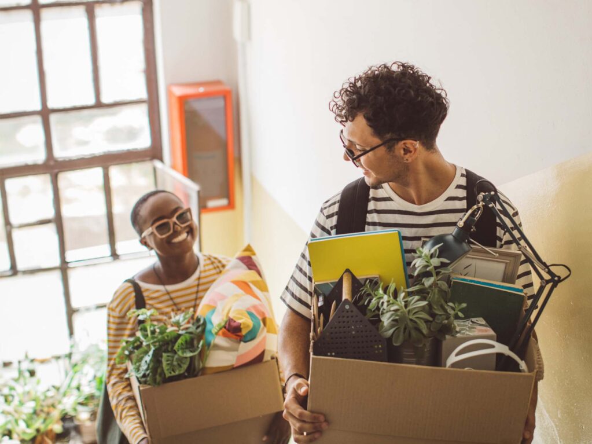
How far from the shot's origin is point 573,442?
151cm

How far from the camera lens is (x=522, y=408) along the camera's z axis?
107 centimetres

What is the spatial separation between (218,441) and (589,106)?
1.27 m

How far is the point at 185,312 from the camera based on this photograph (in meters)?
2.01

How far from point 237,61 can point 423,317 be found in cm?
323

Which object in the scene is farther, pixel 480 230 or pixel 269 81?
pixel 269 81

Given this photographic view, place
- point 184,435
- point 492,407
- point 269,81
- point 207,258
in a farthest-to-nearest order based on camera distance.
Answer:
point 269,81
point 207,258
point 184,435
point 492,407

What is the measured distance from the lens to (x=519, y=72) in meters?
1.60

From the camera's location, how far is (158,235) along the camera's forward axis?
7.33 feet

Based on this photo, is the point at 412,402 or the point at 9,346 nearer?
the point at 412,402

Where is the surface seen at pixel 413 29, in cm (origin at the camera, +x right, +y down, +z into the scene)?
(36, -59, 206)

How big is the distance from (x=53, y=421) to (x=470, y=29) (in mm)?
3159

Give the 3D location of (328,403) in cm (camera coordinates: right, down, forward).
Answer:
(5, 30, 112)

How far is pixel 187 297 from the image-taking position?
2242 mm

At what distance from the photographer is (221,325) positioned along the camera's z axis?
1.89m

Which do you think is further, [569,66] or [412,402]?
[569,66]

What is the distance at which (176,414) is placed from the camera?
1.77m

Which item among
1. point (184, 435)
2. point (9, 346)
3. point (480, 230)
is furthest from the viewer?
point (9, 346)

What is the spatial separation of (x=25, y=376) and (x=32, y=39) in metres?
1.98

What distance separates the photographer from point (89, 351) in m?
4.18

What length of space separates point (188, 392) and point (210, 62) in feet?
9.09

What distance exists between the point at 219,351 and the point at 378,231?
0.74 meters

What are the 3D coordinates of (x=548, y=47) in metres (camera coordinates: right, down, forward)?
(0.55, -0.38, 1.48)
